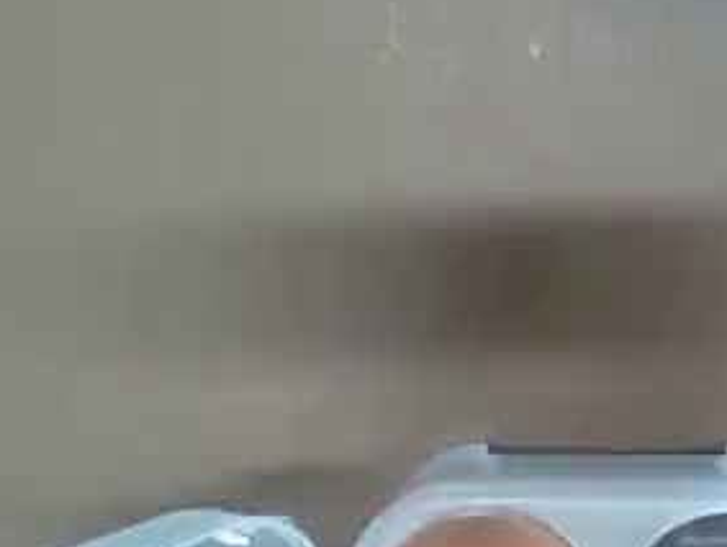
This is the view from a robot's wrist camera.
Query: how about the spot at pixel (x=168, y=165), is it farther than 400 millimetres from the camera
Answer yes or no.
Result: No
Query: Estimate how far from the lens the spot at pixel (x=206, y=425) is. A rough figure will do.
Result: 229 millimetres
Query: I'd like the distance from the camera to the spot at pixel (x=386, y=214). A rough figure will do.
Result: 215 millimetres
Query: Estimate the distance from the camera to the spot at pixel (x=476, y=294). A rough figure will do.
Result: 213 millimetres
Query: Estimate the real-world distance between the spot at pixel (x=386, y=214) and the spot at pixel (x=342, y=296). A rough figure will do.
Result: 20 millimetres
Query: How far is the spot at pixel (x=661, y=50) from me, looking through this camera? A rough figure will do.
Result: 199 millimetres
